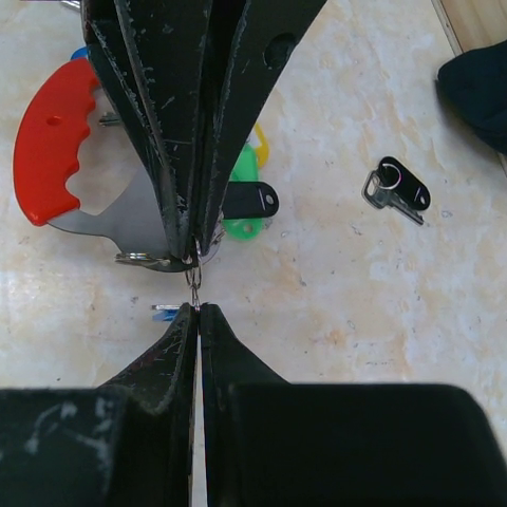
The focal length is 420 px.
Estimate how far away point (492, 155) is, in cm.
32.0
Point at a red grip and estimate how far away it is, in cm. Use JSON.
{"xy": [52, 131], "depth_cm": 17.7}
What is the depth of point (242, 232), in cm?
23.9
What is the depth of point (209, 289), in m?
0.233
